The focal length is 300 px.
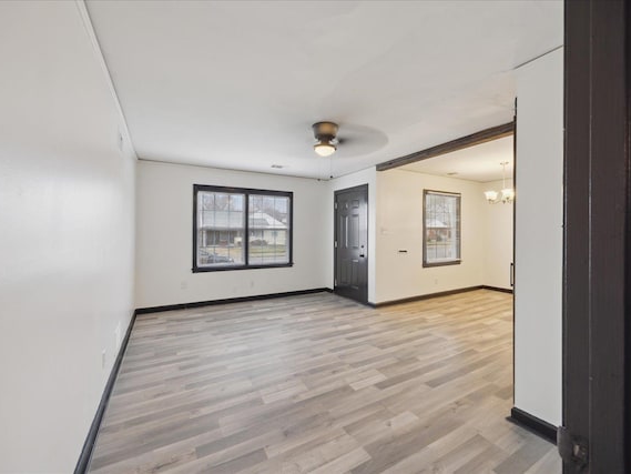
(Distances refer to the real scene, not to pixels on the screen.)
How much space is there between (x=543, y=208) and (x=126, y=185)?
404 cm

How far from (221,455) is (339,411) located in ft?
2.73

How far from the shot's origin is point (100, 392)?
211 cm

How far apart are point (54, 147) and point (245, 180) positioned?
432 centimetres

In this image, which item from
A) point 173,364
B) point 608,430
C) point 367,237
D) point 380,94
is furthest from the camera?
point 367,237

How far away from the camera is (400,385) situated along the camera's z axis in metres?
2.52

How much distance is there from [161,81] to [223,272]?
11.7 ft

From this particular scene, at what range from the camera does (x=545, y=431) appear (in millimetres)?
1905

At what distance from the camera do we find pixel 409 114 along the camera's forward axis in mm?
2874

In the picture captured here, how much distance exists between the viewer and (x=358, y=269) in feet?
17.8

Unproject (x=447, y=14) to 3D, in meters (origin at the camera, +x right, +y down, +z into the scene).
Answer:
(0.70, -1.17, 1.58)

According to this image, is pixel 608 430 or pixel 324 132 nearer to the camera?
pixel 608 430

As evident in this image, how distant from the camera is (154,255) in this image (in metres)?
4.84

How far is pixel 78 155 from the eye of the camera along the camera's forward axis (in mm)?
1581

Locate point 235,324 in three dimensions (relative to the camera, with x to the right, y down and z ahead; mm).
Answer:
(-1096, 1208, 4190)

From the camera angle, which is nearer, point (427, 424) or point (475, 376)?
point (427, 424)

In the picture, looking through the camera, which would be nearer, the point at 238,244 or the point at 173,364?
the point at 173,364

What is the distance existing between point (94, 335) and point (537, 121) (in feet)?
10.4

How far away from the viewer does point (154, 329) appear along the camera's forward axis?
402 centimetres

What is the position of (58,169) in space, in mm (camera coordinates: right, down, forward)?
(-1097, -290, 1315)

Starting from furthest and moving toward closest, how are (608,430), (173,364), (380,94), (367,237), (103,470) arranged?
(367,237) > (173,364) > (380,94) > (103,470) > (608,430)

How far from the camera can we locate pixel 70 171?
4.81ft

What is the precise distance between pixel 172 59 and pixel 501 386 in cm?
354
